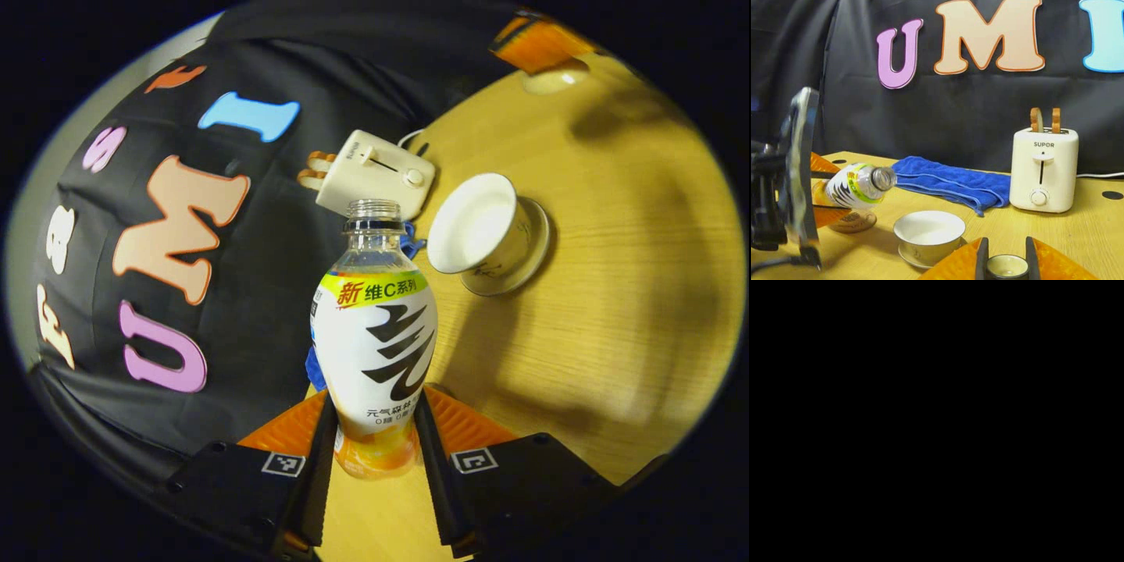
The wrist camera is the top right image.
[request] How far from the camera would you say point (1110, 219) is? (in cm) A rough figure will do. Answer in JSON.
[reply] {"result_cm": 31}
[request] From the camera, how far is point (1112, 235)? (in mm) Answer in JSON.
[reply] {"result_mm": 256}
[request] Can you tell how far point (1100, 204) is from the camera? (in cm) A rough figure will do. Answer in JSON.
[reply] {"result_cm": 38}
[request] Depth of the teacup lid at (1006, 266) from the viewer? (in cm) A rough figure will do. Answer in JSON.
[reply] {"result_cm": 11}
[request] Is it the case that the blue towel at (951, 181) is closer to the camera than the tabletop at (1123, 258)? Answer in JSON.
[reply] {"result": false}
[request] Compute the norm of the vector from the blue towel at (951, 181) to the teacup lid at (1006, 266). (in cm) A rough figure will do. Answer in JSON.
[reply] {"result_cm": 41}
